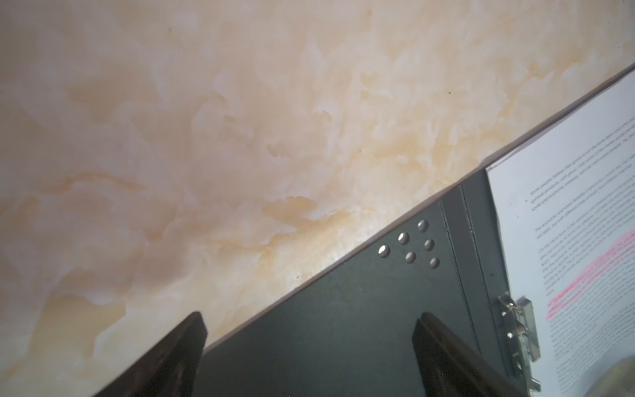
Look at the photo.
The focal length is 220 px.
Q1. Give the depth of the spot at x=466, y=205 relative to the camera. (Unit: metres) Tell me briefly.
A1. Along the camera's viewing axis, the spot at x=466, y=205 is 0.150 metres out.

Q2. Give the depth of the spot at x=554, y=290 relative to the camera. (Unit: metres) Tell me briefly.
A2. Along the camera's viewing axis, the spot at x=554, y=290 is 0.194 metres out.

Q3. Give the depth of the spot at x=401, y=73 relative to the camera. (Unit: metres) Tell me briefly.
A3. Along the camera's viewing axis, the spot at x=401, y=73 is 0.121 metres out.

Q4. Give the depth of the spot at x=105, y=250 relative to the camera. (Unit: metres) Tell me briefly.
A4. Along the camera's viewing axis, the spot at x=105, y=250 is 0.101 metres out.

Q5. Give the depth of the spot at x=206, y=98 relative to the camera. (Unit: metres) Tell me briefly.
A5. Along the camera's viewing axis, the spot at x=206, y=98 is 0.099 metres out.

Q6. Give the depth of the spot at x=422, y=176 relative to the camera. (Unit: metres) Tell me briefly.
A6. Along the camera's viewing axis, the spot at x=422, y=176 is 0.137 metres out.

